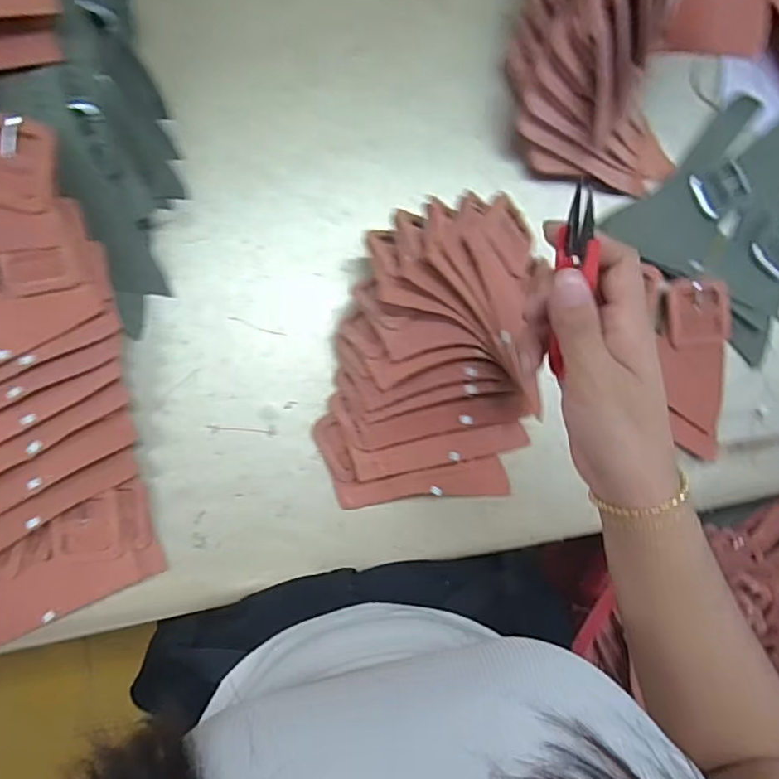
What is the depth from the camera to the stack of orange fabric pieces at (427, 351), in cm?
42.4
